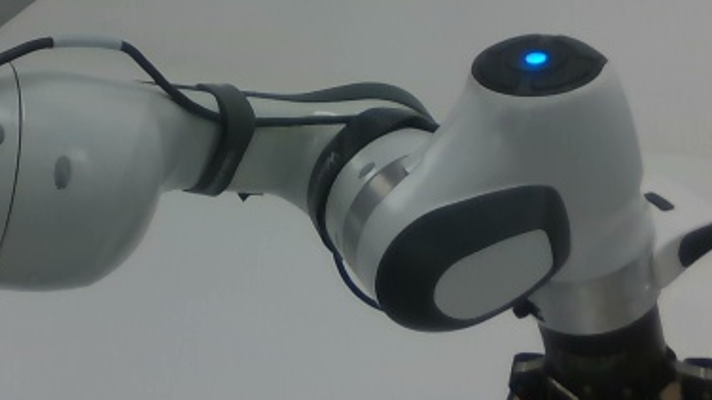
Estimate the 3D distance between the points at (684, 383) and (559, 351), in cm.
9.3
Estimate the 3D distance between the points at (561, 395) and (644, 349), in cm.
11.5
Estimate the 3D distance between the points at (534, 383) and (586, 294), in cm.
14.8
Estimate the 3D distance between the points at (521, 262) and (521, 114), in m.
0.080
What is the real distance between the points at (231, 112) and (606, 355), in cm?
27.8
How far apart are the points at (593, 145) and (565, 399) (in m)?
0.276
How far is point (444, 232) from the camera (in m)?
0.606
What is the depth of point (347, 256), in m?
0.662
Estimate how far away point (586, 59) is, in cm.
61.4
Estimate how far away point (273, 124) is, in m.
0.680
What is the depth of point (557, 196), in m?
0.622
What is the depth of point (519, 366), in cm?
80.0
